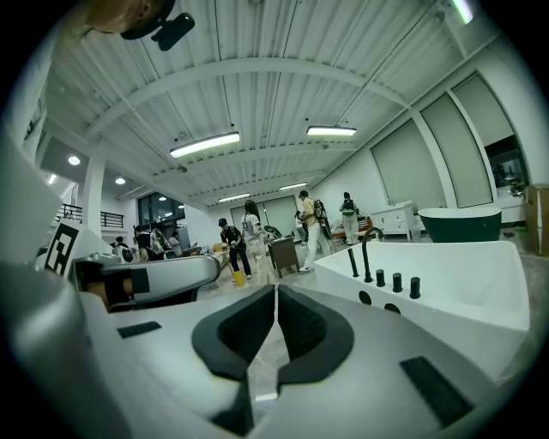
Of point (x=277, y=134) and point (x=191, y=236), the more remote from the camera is point (x=191, y=236).
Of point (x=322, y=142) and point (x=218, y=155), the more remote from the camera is point (x=322, y=142).
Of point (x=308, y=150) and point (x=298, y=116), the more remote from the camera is point (x=308, y=150).
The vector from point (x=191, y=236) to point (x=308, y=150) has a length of 5.6 m.
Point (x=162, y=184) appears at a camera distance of 2.7 m.
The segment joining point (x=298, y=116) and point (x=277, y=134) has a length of 0.6 m.
